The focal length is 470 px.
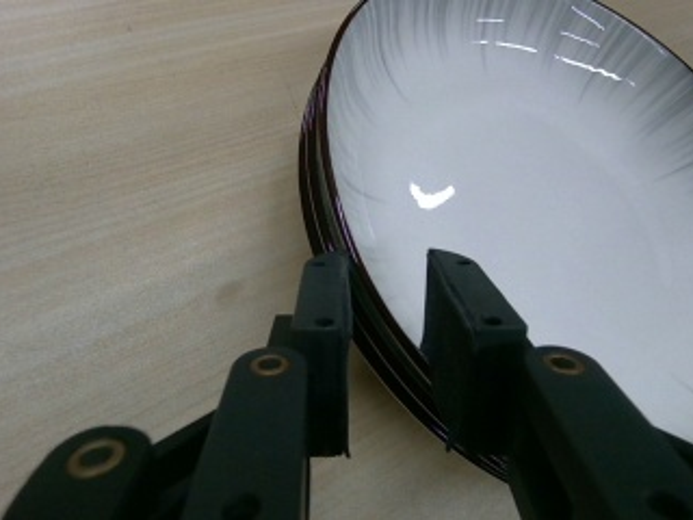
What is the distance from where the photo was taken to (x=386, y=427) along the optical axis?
141 millimetres

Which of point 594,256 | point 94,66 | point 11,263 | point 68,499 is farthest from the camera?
point 594,256

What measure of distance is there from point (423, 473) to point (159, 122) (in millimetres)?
141

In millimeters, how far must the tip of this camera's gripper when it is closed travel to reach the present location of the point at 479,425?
43

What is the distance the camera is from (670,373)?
169mm

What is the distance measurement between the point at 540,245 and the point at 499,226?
0.018m

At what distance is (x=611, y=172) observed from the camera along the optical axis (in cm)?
20.1

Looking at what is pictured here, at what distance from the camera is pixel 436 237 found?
16.6cm

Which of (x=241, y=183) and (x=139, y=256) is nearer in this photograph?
(x=139, y=256)

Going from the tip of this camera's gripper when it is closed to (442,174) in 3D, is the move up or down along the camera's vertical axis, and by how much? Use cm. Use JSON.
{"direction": "up", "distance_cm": 3.9}

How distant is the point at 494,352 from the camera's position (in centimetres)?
7.2

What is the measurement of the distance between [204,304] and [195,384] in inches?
0.92

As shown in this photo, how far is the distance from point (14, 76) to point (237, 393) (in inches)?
5.74

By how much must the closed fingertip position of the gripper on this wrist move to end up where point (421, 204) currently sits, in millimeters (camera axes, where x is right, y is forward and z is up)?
(16, 54, 27)

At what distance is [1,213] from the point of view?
13.1 centimetres

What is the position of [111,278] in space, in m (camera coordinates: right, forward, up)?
(-0.067, 0.134, -0.005)

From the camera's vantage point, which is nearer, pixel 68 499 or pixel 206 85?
pixel 68 499

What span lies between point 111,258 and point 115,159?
3.4 cm

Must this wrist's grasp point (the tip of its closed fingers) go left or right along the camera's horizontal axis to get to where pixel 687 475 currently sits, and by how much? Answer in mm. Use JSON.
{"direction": "right", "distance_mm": 25}

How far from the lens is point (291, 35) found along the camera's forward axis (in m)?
0.194

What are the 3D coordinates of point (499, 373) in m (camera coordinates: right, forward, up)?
(0.024, 0.073, -0.018)

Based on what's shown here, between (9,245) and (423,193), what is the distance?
0.128m

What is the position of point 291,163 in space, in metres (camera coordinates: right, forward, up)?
(-0.020, 0.168, 0.034)

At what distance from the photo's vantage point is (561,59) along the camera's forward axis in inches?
7.73

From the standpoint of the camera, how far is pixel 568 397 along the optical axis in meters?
0.062

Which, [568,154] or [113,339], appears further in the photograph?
[568,154]

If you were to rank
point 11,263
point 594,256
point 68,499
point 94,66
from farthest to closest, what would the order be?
point 594,256 > point 94,66 > point 11,263 > point 68,499
